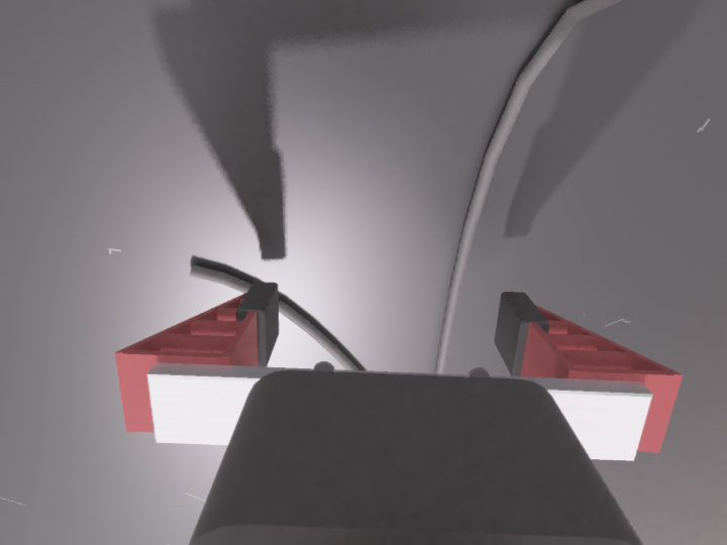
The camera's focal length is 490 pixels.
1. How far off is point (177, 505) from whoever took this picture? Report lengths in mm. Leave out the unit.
277
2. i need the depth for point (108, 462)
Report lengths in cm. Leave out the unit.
24
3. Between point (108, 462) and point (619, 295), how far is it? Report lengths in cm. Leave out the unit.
25
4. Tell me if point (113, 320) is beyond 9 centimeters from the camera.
Yes.
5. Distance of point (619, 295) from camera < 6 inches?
No.
